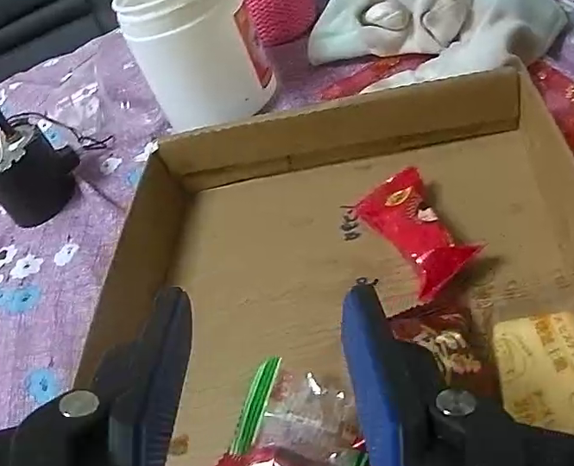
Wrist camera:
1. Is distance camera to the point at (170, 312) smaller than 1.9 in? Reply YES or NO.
NO
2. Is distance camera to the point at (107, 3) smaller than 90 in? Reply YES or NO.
YES
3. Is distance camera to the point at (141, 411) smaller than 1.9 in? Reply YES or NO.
NO
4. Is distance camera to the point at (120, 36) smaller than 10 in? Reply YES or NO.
NO
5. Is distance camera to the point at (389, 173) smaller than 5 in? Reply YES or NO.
NO
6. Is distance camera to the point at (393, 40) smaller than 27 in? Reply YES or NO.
YES
